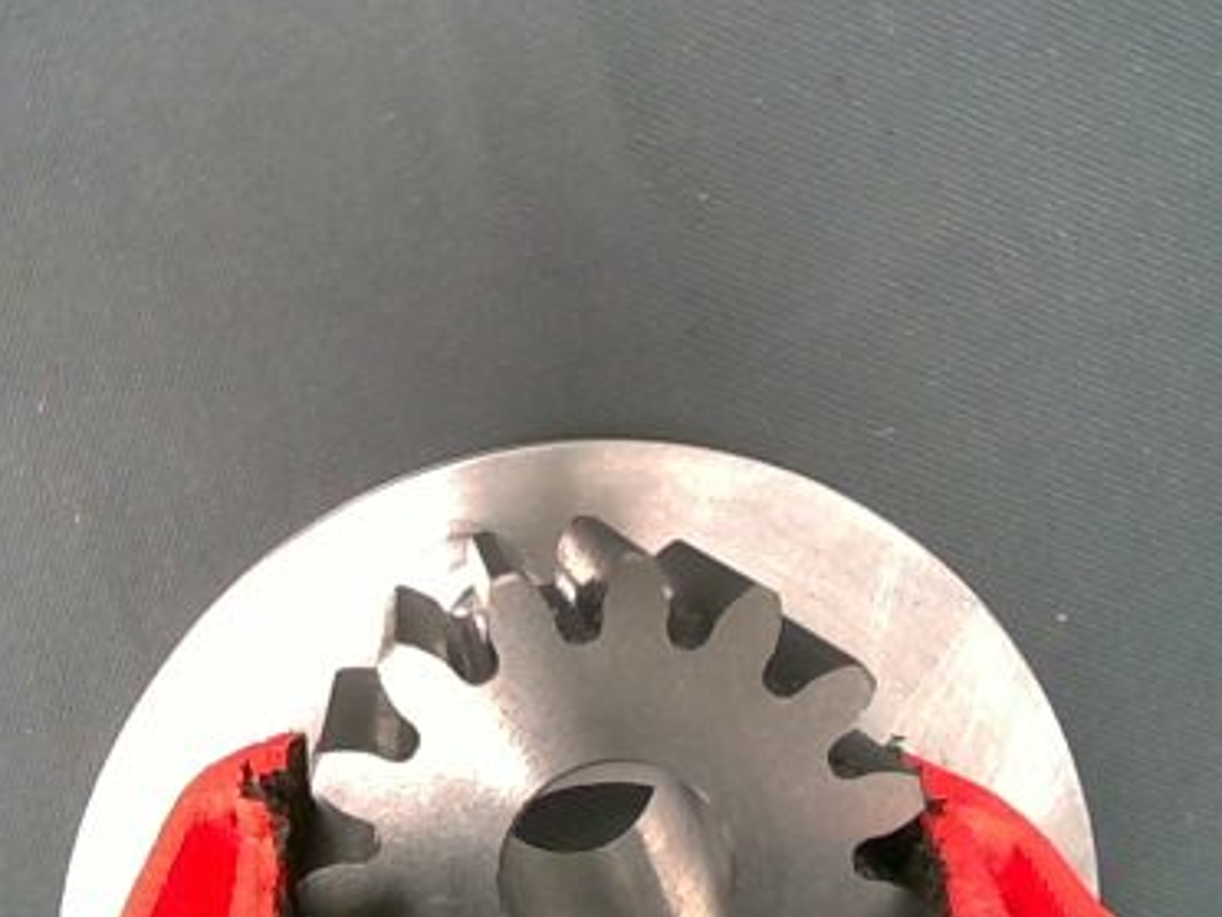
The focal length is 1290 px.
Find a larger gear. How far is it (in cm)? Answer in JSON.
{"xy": [596, 829], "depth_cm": 9.8}
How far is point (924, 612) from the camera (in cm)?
17.1
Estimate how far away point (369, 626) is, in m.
0.162
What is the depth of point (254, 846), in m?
0.081
